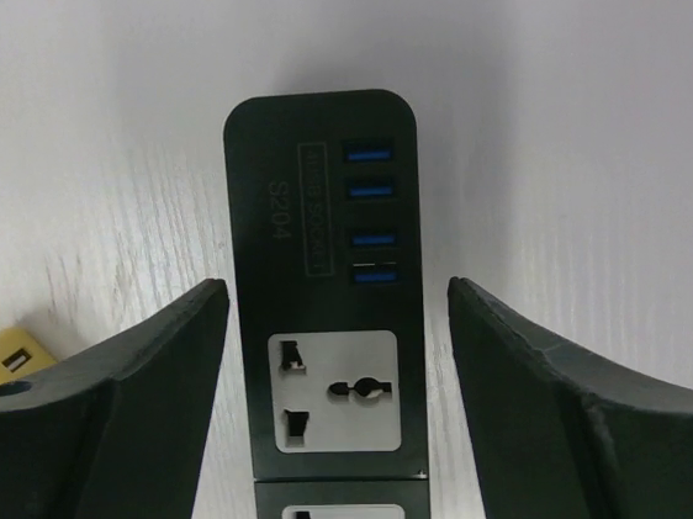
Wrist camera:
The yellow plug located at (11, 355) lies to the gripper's left.
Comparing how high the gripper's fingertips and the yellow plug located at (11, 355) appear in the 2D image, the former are higher.
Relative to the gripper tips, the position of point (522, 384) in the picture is lower.
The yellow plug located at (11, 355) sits 17.1 cm from the camera.
